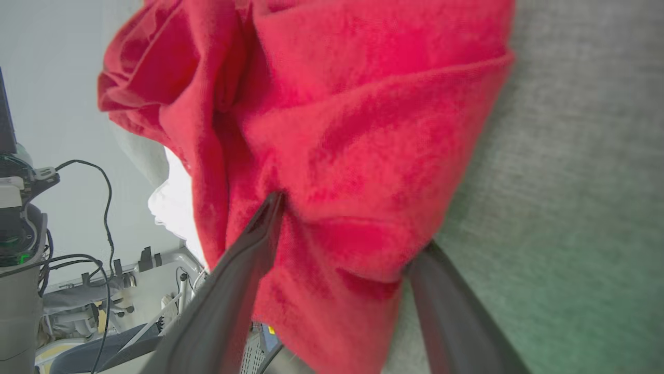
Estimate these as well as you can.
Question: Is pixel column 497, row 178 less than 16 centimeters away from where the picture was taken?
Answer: Yes.

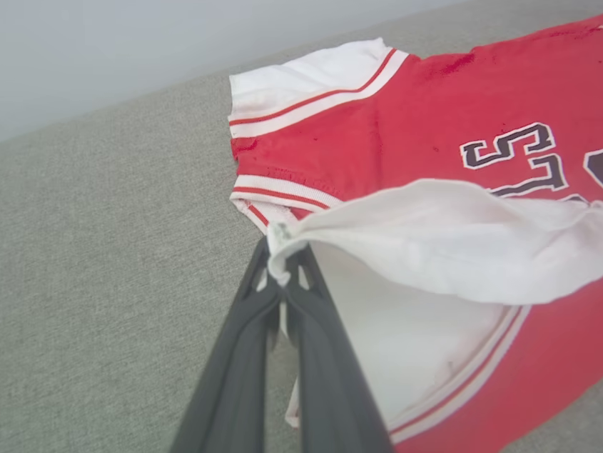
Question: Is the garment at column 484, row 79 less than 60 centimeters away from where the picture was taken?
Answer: Yes.

